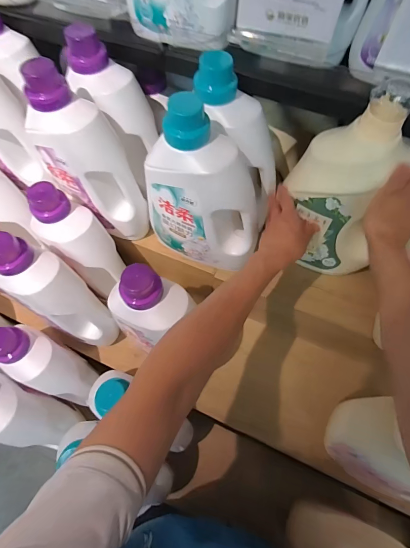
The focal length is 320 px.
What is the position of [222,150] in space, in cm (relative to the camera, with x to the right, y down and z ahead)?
(2.6, -17.9, 46.3)

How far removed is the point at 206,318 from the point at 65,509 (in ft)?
0.670

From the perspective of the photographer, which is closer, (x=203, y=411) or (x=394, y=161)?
(x=394, y=161)

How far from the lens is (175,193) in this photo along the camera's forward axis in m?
0.515

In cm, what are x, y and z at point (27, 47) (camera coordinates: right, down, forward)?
(-35.0, -44.6, 63.1)

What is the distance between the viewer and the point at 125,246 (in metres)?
0.723

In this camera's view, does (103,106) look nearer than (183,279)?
Yes

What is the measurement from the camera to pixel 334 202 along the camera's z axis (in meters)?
0.504

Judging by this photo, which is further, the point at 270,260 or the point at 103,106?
the point at 103,106

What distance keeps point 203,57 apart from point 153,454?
514mm

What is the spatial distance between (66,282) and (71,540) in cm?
43.2

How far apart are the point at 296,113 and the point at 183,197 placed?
0.460 meters

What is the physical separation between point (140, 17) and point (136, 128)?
0.170 meters

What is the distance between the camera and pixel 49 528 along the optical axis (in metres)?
0.212

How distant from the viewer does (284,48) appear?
0.486m

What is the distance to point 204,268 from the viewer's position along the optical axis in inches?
27.25

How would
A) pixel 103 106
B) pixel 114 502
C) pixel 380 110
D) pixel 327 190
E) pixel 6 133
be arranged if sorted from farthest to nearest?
pixel 6 133 → pixel 103 106 → pixel 327 190 → pixel 380 110 → pixel 114 502

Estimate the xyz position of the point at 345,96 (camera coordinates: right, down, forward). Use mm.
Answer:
(250, -314, 565)

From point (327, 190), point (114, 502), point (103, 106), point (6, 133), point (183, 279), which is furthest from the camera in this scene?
point (183, 279)

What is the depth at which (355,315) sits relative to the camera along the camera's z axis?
0.638 m

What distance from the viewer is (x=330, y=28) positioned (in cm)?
44.7

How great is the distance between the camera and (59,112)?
505mm

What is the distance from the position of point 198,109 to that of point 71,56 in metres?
0.274
